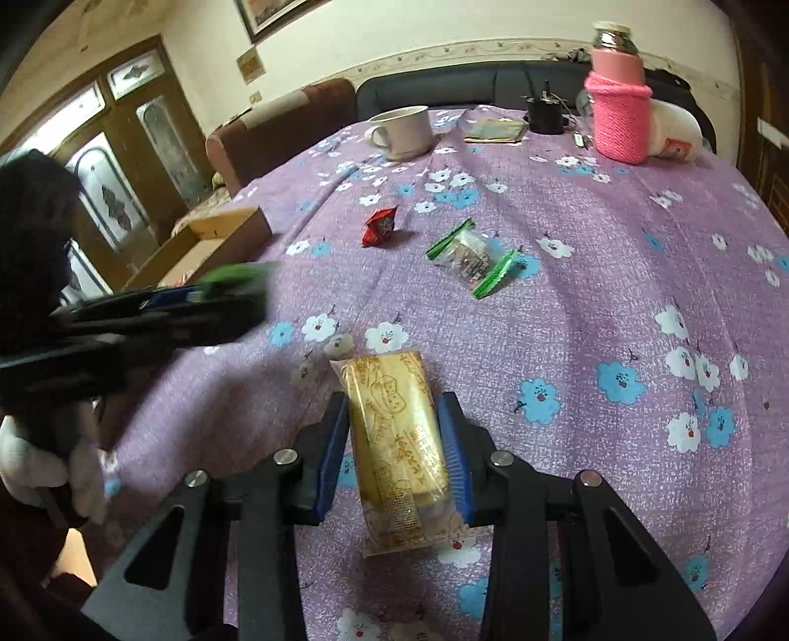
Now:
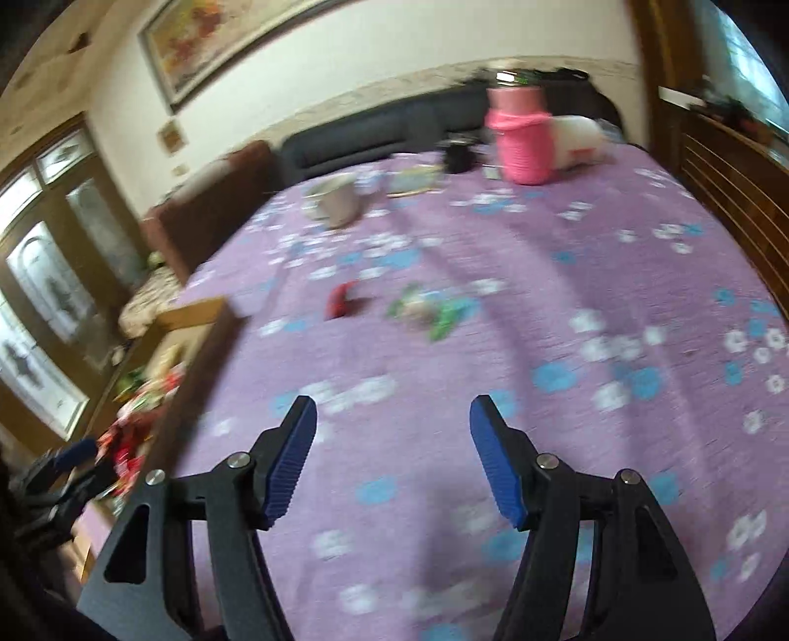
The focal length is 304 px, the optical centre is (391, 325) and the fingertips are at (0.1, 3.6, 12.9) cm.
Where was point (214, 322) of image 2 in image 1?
[234, 233]
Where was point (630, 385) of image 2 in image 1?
[704, 424]
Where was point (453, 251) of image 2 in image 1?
[522, 203]
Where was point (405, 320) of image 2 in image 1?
[445, 264]
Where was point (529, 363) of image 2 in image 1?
[590, 355]
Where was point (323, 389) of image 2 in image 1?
[326, 324]
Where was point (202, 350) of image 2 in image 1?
[213, 259]
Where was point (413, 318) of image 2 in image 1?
[455, 264]
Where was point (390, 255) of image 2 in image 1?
[448, 193]
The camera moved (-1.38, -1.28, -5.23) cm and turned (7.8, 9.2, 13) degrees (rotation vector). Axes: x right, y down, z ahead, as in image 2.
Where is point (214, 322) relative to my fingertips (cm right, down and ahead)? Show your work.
In image 1: (234, 233)
Lens distortion: significant, but it mostly cancels in the depth
Corrected for the turn = (234, 233) rotated by (-7.8, -9.2, -13) degrees = (157, 315)
Disparity in x = 157 - 214 = -57 px
Pixels from centre = 157 - 391 = -234 px
Depth = (focal length × move right - pixels from centre × move ahead) / disparity = (304 × (-1.38) - (-234) × (-5.23)) / (-57) = (-419.52 - 1223.82) / (-57) = -1643.34 / (-57) = 28.8 cm
Right of the camera ≈ -19.1 cm
Down from the camera ≈ -0.3 cm
From the fingertips = (right, down, depth) - fingertips = (-19.1, -0.3, 28.8) - (0.1, 3.6, 12.9) = (-19.2, -3.9, 15.9) cm
Is that point where the fingertips would close? no
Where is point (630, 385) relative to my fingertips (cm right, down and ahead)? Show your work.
In image 1: (704, 424)
Lens distortion: too large to triangulate
Depth ≈ 14.7 cm
Right of the camera ≈ 15.3 cm
Down from the camera ≈ 3.9 cm
From the fingertips = (right, down, depth) - fingertips = (15.3, 3.9, 14.7) - (0.1, 3.6, 12.9) = (15.2, 0.3, 1.8) cm
Is that point where the fingertips would close? no
